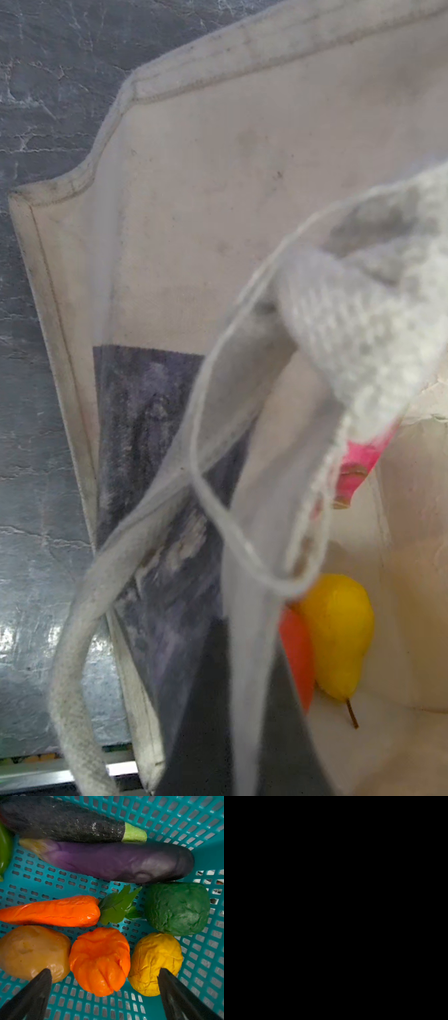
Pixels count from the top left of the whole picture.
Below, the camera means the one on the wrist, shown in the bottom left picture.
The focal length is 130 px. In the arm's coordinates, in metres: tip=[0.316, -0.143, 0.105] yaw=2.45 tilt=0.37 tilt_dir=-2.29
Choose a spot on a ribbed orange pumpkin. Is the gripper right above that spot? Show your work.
Ribbed orange pumpkin: at (99, 961)
Spot straight below the gripper: (102, 955)
Offset right in the picture ~ -0.003 m
Offset up in the picture ~ -0.005 m
Picture right, in the arm's axes = (cos(yaw), sin(yaw)) = (cos(2.45), sin(2.45)) = (-0.770, 0.638)
Picture up, in the arm's axes = (-sin(yaw), cos(yaw)) = (-0.638, -0.770)
Move = offset right * picture right + offset up * picture up = -0.003 * (-0.770, 0.638) + (-0.005) * (-0.638, -0.770) = (0.005, 0.002) m
New position = tip + move = (0.316, -0.143) + (0.005, 0.002) = (0.321, -0.141) m
Distance to move = sqrt(0.005**2 + 0.002**2) = 0.005 m
Lined up (within 0.02 m)? 0.005 < 0.02, so yes
